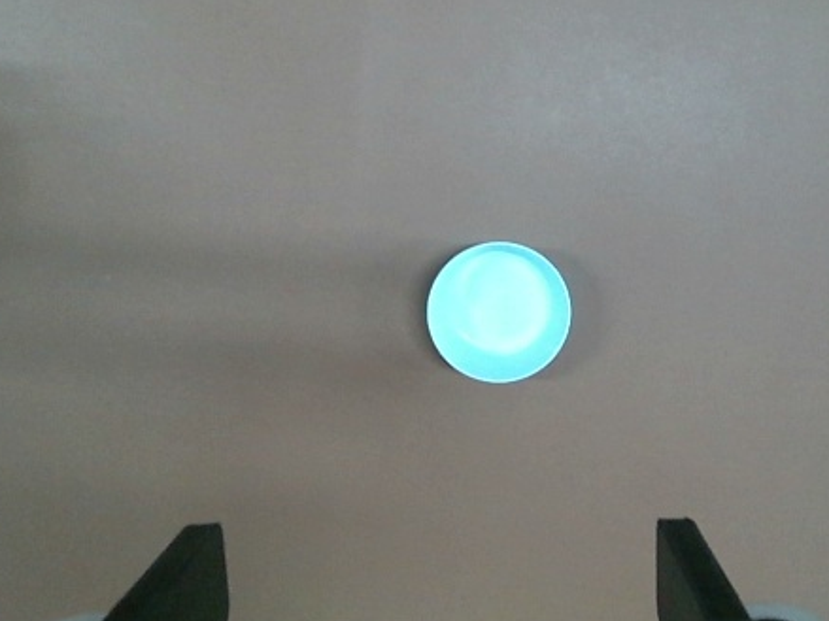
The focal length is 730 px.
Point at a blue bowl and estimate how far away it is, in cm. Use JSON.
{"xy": [499, 297], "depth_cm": 64.1}
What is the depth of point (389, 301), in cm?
65.4
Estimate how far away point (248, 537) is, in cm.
68.9
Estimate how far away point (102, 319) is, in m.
0.660
